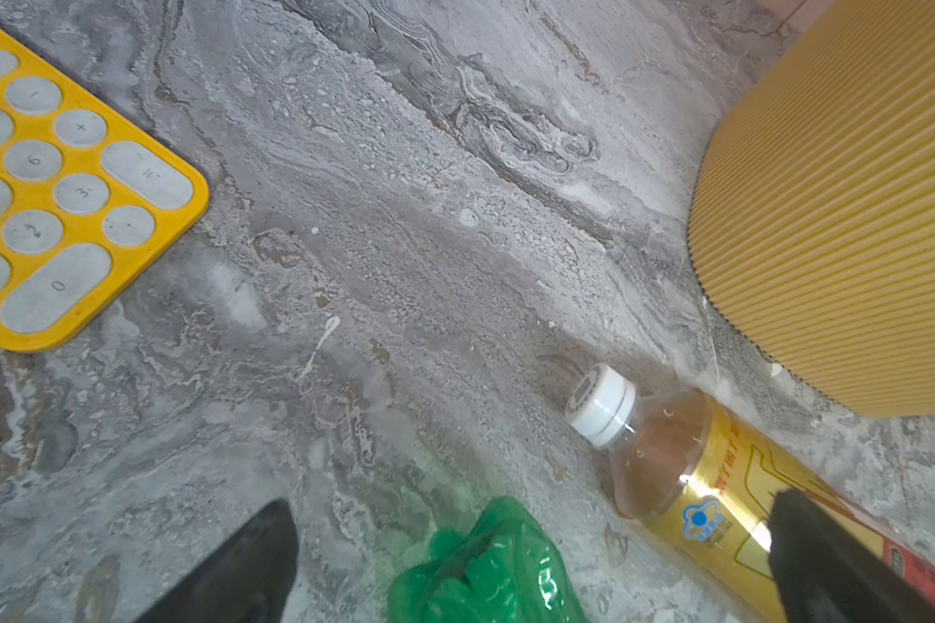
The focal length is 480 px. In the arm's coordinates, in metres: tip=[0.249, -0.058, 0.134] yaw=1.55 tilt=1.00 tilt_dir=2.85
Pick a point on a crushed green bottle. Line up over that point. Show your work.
Crushed green bottle: at (487, 604)
Spot straight below the gripper: (411, 523)
Error right in the picture ≈ 0.017 m
Error up in the picture ≈ -0.022 m
Picture right, in the arm's axes = (cos(yaw), sin(yaw)) = (cos(1.55), sin(1.55)) = (0.021, 1.000)
Picture up, in the arm's axes = (-sin(yaw), cos(yaw)) = (-1.000, 0.021)
Move = error right × picture right + error up × picture up = 0.017 × (0.021, 1.000) + (-0.022) × (-1.000, 0.021) = (0.022, 0.017) m
Target = tip + move = (0.249, -0.058) + (0.022, 0.017) = (0.271, -0.041) m
Length of the move = √(0.022² + 0.017²) = 0.028 m
Already lined up (within 0.02 m)? 0.028 ≥ 0.02, so no
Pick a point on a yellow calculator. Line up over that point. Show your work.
Yellow calculator: at (25, 200)
Spot straight below the gripper: (411, 523)
Error right in the picture ≈ -0.155 m
Error up in the picture ≈ 0.101 m
Picture right, in the arm's axes = (cos(yaw), sin(yaw)) = (cos(1.55), sin(1.55)) = (0.021, 1.000)
Picture up, in the arm's axes = (-sin(yaw), cos(yaw)) = (-1.000, 0.021)
Move = error right × picture right + error up × picture up = -0.155 × (0.021, 1.000) + 0.101 × (-1.000, 0.021) = (-0.104, -0.153) m
Target = tip + move = (0.249, -0.058) + (-0.104, -0.153) = (0.145, -0.211) m
Length of the move = √((-0.104)² + (-0.153)²) = 0.185 m
Already lined up (within 0.02 m)? 0.185 ≥ 0.02, so no
